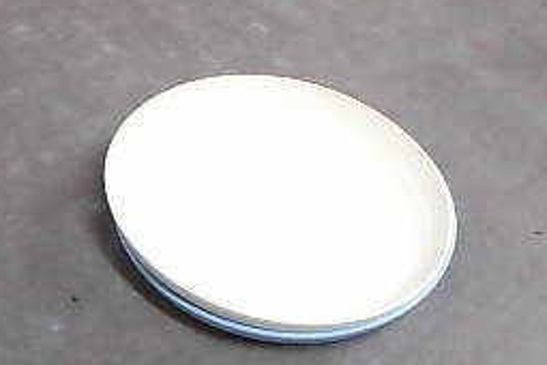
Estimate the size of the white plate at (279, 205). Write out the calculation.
Actual size ~ 19.7 cm
Edge pixels: (110, 203), (451, 203)
Size in pixels = 451 - 110 = 341 px
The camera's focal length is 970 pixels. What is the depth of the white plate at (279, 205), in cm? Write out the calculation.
Depth = focal length * actual size / size in pixels = 970 * 19.7 / 341 = 56.0 cm
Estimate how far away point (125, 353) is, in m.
0.505
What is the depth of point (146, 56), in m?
0.669
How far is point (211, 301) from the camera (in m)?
0.511
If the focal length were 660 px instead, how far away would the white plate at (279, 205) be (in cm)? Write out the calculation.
Depth = focal length * actual size / size in pixels = 660 * 19.7 / 341 = 38.1 cm
